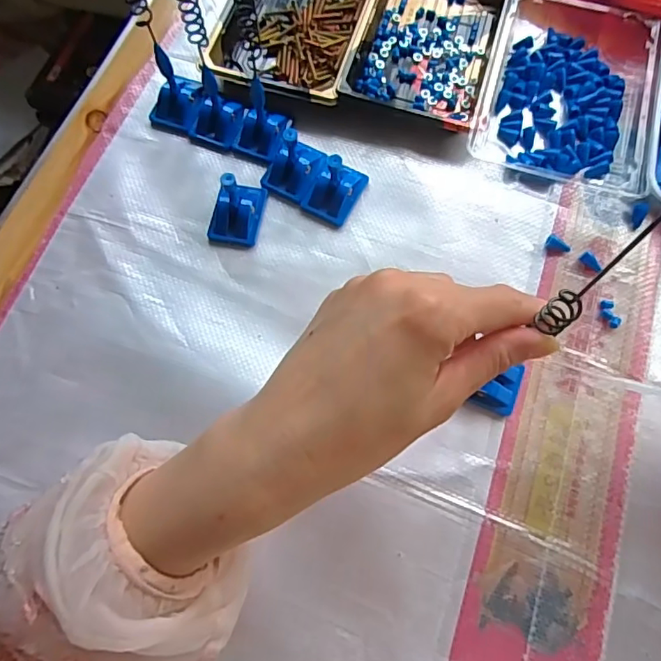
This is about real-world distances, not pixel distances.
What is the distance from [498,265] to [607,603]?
0.667 ft

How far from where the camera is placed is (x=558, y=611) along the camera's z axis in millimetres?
299

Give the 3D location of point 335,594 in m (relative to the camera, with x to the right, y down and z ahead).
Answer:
(0.003, 0.143, 0.304)

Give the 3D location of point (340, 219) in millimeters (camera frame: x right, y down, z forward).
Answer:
(7, -79, 366)

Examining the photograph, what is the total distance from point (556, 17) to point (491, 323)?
0.348m

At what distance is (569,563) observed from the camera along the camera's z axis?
30.4cm

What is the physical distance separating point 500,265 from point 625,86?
183mm

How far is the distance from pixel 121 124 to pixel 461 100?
0.260 m

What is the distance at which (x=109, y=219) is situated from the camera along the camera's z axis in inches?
14.60

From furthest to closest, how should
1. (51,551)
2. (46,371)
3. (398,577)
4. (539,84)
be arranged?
(539,84) > (46,371) > (398,577) > (51,551)

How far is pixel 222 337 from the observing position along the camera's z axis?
34.3cm

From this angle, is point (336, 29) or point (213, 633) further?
point (336, 29)

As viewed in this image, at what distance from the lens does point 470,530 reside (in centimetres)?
31.1

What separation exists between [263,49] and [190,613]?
384 mm

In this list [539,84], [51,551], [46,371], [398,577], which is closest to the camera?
[51,551]

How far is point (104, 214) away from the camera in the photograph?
0.372 meters

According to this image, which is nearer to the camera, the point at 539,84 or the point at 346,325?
the point at 346,325

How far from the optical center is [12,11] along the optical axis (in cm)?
88.6

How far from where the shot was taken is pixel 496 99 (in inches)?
15.42

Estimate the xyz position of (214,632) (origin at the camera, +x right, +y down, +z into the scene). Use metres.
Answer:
(-0.048, 0.125, 0.234)

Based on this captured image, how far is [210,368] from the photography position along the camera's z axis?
336 mm

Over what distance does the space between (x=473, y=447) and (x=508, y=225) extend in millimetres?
154

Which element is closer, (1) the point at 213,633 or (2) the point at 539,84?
(1) the point at 213,633
